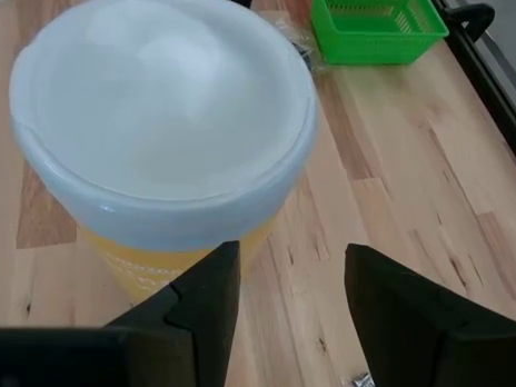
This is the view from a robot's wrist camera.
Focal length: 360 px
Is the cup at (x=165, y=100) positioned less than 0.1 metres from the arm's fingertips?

Yes.

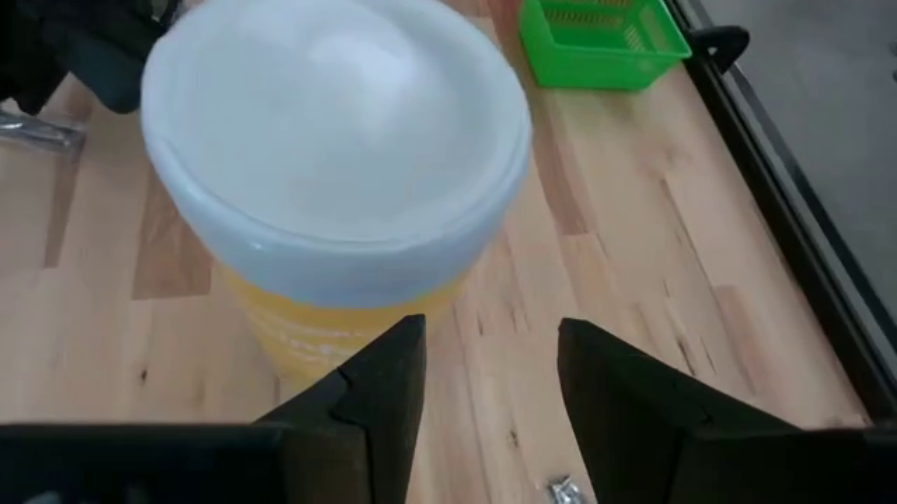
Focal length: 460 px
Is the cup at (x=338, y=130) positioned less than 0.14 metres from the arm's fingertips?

Yes.

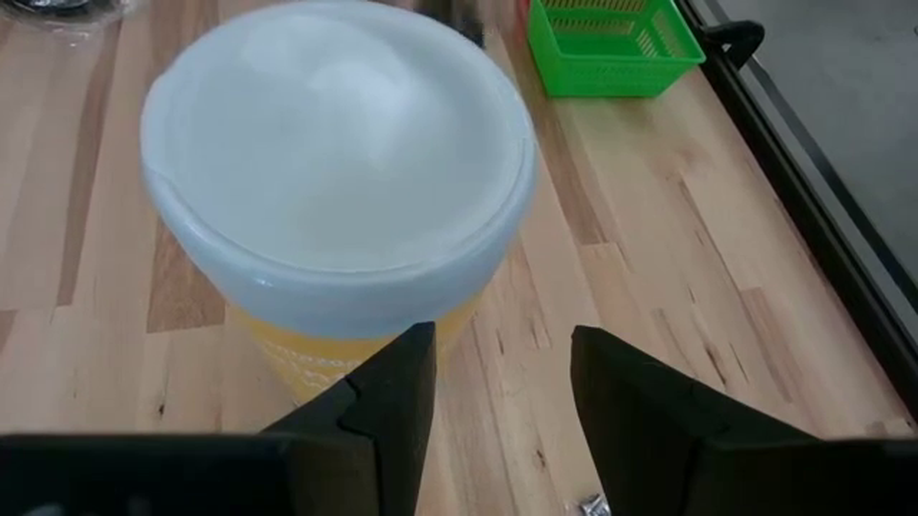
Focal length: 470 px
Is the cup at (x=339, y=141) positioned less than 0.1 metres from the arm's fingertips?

Yes.

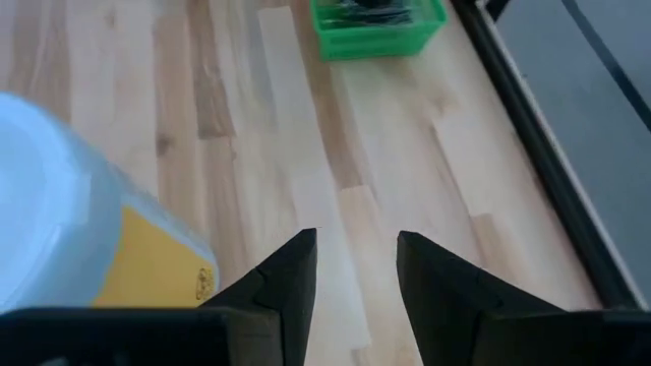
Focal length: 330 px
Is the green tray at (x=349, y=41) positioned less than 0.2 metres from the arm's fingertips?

No.

